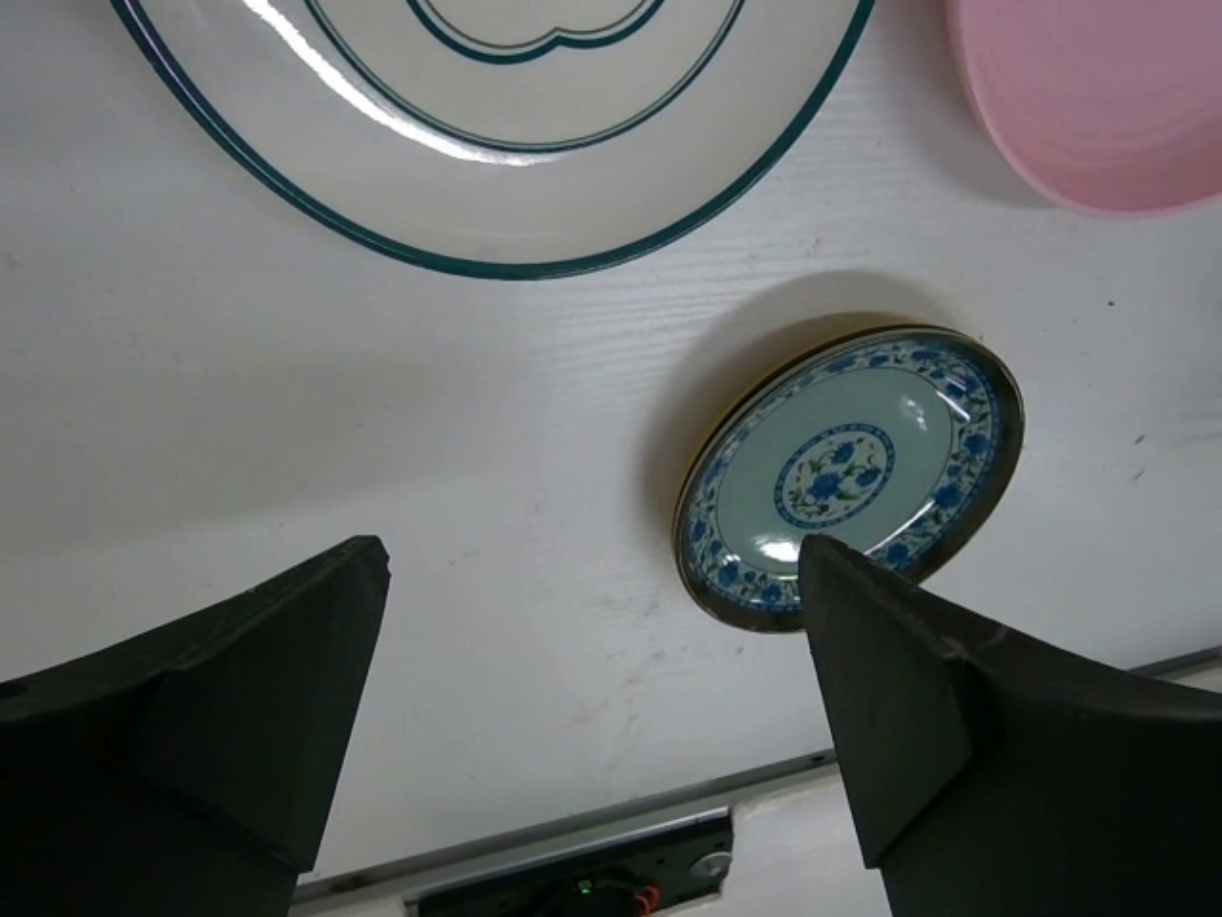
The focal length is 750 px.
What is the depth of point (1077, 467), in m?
0.359
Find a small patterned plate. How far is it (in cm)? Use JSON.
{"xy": [881, 444], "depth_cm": 30.3}
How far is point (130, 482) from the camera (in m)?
0.237
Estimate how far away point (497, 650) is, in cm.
32.8
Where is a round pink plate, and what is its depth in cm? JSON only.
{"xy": [1096, 94], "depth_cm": 24.3}
